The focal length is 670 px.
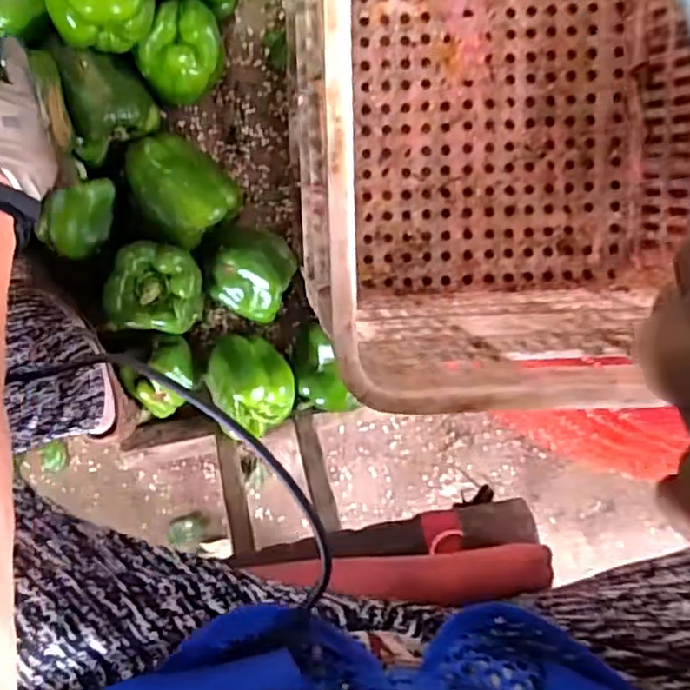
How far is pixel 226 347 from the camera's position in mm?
639

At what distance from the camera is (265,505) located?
2.462 feet

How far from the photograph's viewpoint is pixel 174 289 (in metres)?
0.588

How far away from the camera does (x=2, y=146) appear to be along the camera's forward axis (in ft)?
1.390

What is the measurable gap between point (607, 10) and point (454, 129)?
6.97 inches

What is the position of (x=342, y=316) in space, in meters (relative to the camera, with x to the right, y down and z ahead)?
(-0.004, -0.020, 0.419)

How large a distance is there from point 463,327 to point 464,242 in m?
0.142

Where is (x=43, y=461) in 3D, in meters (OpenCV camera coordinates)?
(-0.324, 0.125, 0.689)

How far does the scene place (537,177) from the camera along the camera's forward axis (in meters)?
0.703

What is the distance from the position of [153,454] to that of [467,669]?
0.446m

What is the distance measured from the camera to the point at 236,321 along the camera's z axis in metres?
0.695

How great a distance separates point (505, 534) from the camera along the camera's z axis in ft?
1.530

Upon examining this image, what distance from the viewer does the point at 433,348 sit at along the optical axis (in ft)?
1.755

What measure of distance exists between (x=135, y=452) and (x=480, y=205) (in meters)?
0.428

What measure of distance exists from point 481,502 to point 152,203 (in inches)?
14.28

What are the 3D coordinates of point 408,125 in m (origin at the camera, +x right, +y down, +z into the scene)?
(0.059, -0.219, 0.665)

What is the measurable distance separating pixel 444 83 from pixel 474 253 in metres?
0.170

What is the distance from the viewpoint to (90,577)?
30.9 cm
